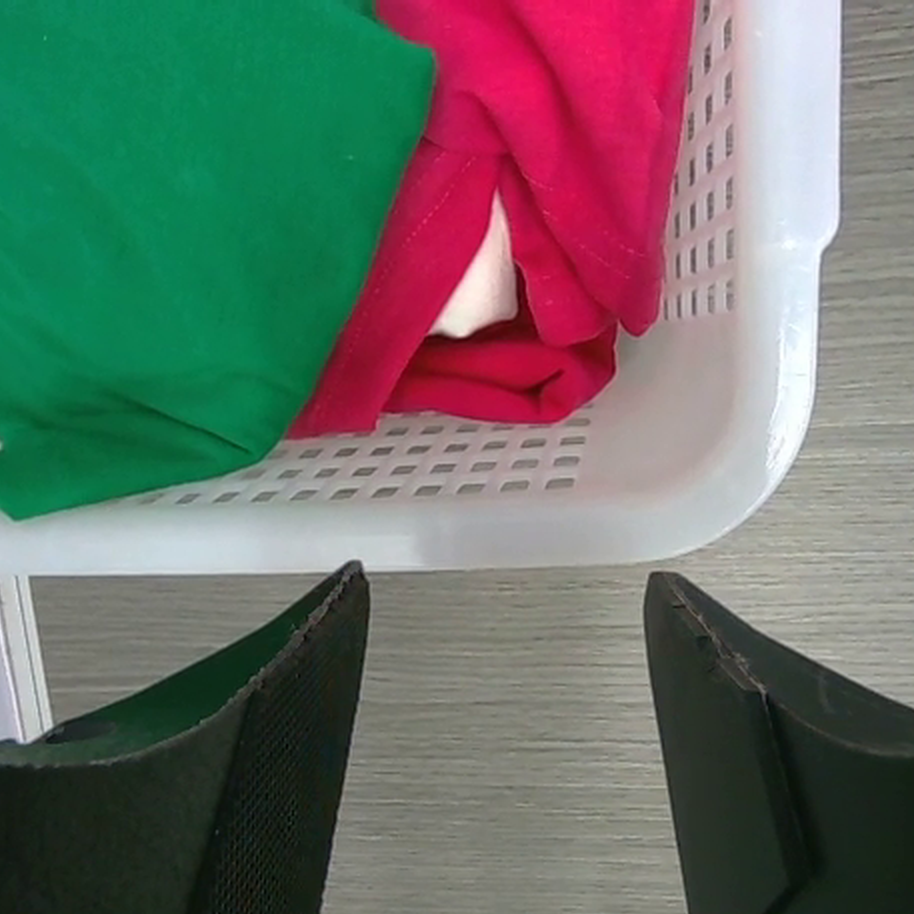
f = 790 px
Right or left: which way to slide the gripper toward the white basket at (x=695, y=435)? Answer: right
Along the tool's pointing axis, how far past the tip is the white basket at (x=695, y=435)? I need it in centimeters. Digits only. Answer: 3.3
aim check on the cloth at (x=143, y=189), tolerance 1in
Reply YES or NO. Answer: NO
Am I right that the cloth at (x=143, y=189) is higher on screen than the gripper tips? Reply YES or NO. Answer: YES
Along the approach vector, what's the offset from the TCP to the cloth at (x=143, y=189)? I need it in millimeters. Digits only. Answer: 76
